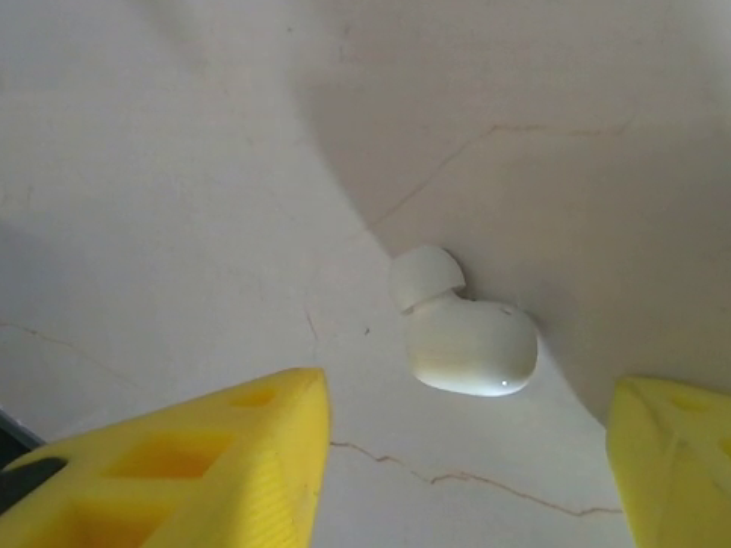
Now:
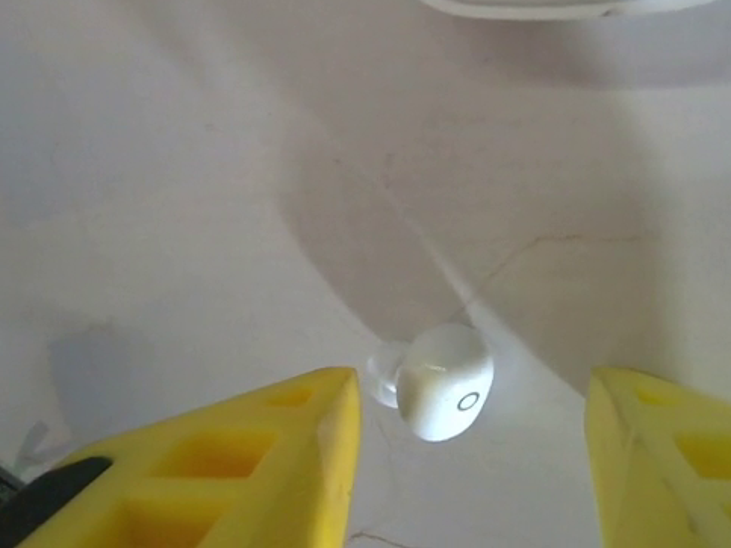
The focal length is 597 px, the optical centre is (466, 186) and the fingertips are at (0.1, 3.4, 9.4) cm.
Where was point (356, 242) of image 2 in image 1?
[302, 123]
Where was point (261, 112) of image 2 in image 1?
out of view
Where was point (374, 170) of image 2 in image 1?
[329, 41]
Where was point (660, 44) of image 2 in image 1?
out of view
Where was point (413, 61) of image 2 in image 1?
out of view
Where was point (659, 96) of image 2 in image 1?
out of view
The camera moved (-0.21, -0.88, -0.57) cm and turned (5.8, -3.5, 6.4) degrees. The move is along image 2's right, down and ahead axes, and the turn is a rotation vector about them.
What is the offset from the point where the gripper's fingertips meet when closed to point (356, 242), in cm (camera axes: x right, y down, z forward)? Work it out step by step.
In image 1: (302, 123)
Lens distortion: small
With the camera's turn undone = (302, 123) rotated by (-5.8, 3.5, -6.4) degrees = (339, 200)
Shift in y = 200 − 242 = -42 px
Pixels from centre = 200 − 186 = 14 px
Depth = (focal length × move down − pixels from centre × move ahead) ÷ shift = (597 × (-0.88) − 14 × (-0.57)) ÷ (-42) = (-525.36 − (-7.98)) ÷ (-42) = -517.38 ÷ (-42) = 12.3 cm
Right of the camera = (x − centre x) × depth ÷ focal length = (356 − 466) × 12.3 ÷ 597 = -2.3 cm
Down from the camera = (y − centre y) × depth ÷ focal length = (242 − 186) × 12.3 ÷ 597 = 1.2 cm
Offset = (right, down, depth) − fingertips = (-2.3, 1.2, 12.3) − (0.1, 3.4, 9.4) = (-2.4, -2.2, 2.9) cm
Between the fingers? no
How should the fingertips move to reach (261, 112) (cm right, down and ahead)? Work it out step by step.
In image 1: out of view, so can't triangulate
Estimated depth ≈ 12.3 cm
Right of the camera = (x − centre x) × depth ÷ focal length = (261 − 466) × 12.3 ÷ 597 = -4.2 cm
Down from the camera = (y − centre y) × depth ÷ focal length = (112 − 186) × 12.3 ÷ 597 = -1.5 cm
Offset = (right, down, depth) − fingertips = (-4.2, -1.5, 12.3) − (0.1, 3.4, 9.4) = (-4.3, -4.9, 2.9) cm
Between the fingers? no
